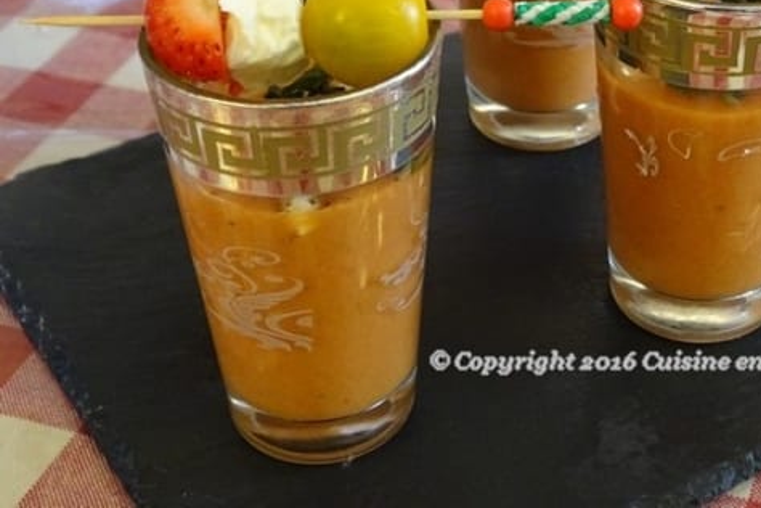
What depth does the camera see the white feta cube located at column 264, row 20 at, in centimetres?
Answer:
40.8 centimetres or so.
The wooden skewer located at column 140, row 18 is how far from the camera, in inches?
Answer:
It's 16.2 inches away.
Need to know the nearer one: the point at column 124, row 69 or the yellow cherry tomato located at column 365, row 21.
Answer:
The nearer one is the yellow cherry tomato located at column 365, row 21.
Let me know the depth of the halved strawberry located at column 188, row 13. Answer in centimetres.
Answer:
It's about 39.9 centimetres away.
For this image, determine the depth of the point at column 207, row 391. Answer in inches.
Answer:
Maybe 18.1 inches.
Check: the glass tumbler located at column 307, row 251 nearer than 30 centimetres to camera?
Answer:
no
